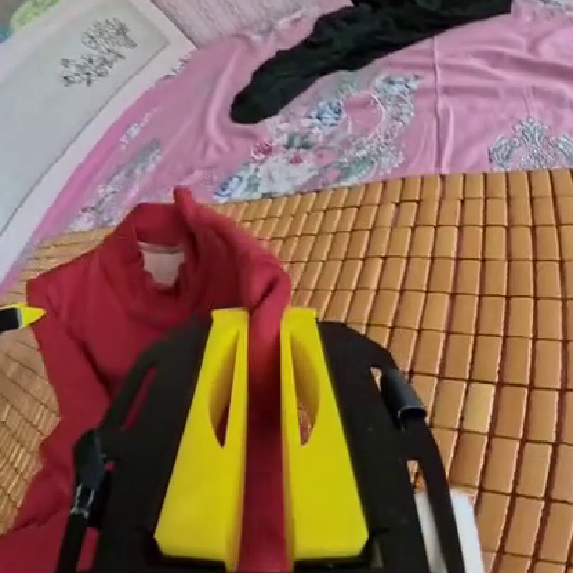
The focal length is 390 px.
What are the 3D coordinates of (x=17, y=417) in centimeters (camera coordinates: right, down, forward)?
(-47.5, 22.7, 55.4)

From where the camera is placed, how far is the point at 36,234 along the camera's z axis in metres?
1.033

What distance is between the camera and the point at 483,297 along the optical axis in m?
0.306

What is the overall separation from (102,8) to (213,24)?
0.444 meters

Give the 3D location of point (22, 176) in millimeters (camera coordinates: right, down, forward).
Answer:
(-816, -359, 1011)

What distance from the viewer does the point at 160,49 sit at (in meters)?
1.355

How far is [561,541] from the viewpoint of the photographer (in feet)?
0.582

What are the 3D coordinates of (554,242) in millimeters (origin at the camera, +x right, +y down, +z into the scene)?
(239, -42, 299)

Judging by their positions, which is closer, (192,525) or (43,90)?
(192,525)

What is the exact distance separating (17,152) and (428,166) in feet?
3.884

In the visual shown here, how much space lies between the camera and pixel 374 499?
0.063 m

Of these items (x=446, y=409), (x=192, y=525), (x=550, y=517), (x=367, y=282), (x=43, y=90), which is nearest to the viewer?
(x=192, y=525)

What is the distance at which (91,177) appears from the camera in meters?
1.089

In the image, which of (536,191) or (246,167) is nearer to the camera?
(536,191)

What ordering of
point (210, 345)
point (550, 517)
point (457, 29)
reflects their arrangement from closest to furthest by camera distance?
point (210, 345) → point (550, 517) → point (457, 29)

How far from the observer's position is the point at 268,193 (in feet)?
1.828

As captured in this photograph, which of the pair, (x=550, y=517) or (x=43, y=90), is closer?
(x=550, y=517)

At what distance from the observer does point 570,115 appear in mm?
366

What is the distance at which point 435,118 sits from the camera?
47.2cm

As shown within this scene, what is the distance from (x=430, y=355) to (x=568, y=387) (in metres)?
0.112

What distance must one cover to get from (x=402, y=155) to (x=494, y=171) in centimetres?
12.4

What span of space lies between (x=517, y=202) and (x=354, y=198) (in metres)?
0.188

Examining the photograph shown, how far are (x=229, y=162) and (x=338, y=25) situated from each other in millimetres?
388
